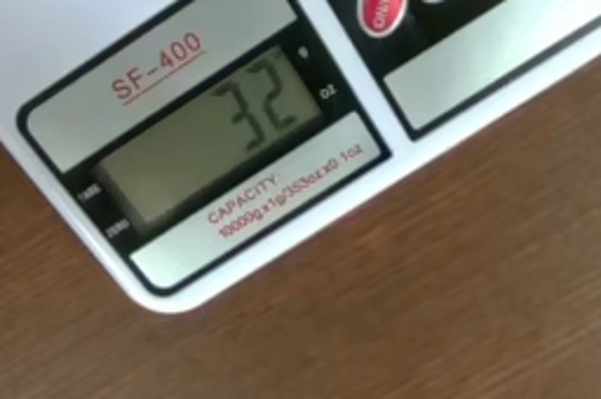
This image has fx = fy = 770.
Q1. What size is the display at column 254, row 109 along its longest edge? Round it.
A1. It's about 5 centimetres long.

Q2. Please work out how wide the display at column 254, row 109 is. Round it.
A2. My estimate is 2 centimetres.

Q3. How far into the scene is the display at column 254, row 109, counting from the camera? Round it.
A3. Roughly 18 centimetres.

